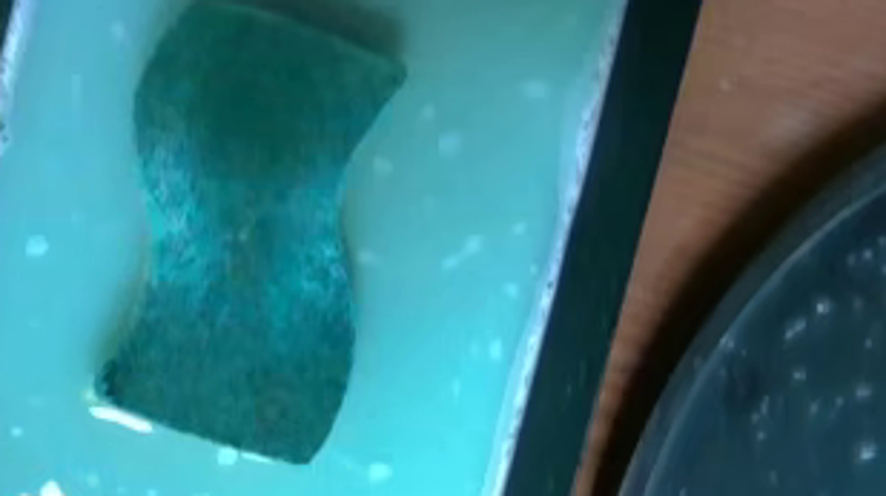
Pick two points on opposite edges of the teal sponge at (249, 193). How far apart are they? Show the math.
Real size ≈ 11.7 cm
Edge pixels: (206, 435), (282, 15)
Size in the image = √((282 − 206)² + (435 − 15)²) = 427 px
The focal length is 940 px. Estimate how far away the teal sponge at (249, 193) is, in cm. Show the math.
Distance from the camera = focal length × real size / size in the image = 940 × 11.7 / 427 = 25.8 cm
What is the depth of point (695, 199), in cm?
28.8
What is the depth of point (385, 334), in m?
0.27
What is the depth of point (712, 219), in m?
0.29
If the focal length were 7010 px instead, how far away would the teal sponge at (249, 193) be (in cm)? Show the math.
Distance from the camera = focal length × real size / size in the image = 7010 × 11.7 / 427 = 192.1 cm
